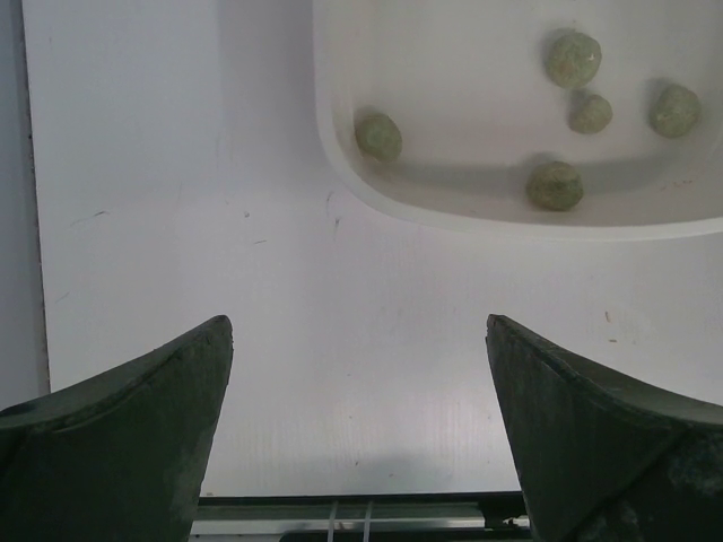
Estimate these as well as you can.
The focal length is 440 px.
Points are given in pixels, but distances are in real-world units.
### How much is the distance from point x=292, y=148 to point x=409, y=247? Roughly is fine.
~4 inches

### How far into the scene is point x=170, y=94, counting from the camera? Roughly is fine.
~13 inches

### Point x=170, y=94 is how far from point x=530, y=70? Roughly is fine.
~10 inches

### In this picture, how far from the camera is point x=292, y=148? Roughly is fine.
~13 inches

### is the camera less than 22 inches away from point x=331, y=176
yep

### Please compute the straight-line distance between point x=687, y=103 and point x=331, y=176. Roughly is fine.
~10 inches

